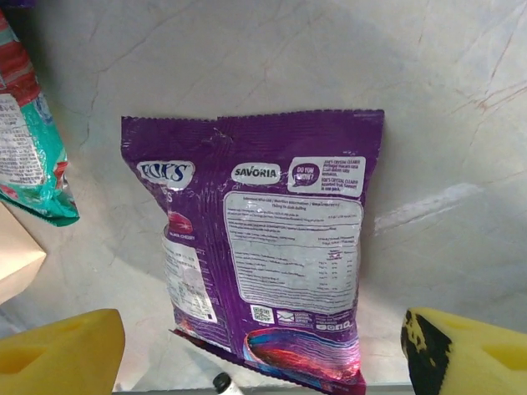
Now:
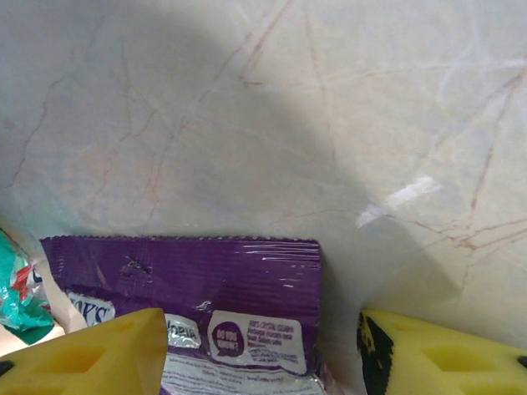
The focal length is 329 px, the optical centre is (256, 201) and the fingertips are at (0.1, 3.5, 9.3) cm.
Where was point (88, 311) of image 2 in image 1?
[166, 168]
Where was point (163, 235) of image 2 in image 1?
[249, 115]
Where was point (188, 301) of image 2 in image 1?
[271, 154]
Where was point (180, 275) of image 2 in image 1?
[265, 139]
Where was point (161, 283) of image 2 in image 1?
[245, 145]
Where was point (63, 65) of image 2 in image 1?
out of view
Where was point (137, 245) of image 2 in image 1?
[222, 123]
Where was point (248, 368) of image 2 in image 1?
[315, 196]
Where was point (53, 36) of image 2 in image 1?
out of view
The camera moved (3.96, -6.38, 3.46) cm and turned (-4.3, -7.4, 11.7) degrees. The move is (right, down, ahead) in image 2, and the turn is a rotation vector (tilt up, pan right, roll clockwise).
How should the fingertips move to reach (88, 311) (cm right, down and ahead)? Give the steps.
In image 1: (166, 168)
Lens distortion: small
Corrected for the turn = (166, 168) rotated by (4.3, 7.4, -11.7) degrees = (202, 159)
Shift in y = 159 - 311 = -152 px
Pixels from centre = 159 - 201 = -42 px
Depth = (focal length × move down - pixels from centre × move ahead) / shift = (329 × (-6.38) - (-42) × 3.46) / (-152) = (-2099.02 - (-145.32)) / (-152) = -1953.7 / (-152) = 12.9 cm
Right of the camera = (x - centre x) × depth / focal length = (88 - 256) × 12.9 / 329 = -6.6 cm
Down from the camera = (y - centre y) × depth / focal length = (311 - 201) × 12.9 / 329 = 4.3 cm
Offset = (right, down, depth) - fingertips = (-6.6, 4.3, 12.9) - (0.1, 3.5, 9.3) = (-6.7, 0.8, 3.6) cm
Between the fingers? no
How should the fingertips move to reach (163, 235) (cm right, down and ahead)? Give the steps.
In image 1: (249, 115)
Lens distortion: small
Corrected for the turn = (249, 115) rotated by (4.3, 7.4, -11.7) degrees = (271, 87)
Shift in y = 87 - 235 = -148 px
Pixels from centre = 87 - 201 = -114 px
Depth = (focal length × move down - pixels from centre × move ahead) / shift = (329 × (-6.38) - (-114) × 3.46) / (-148) = (-2099.02 - (-394.44)) / (-148) = -1704.58 / (-148) = 11.5 cm
Right of the camera = (x - centre x) × depth / focal length = (163 - 256) × 11.5 / 329 = -3.3 cm
Down from the camera = (y - centre y) × depth / focal length = (235 - 201) × 11.5 / 329 = 1.2 cm
Offset = (right, down, depth) - fingertips = (-3.3, 1.2, 11.5) - (0.1, 3.5, 9.3) = (-3.4, -2.3, 2.2) cm
Between the fingers? no
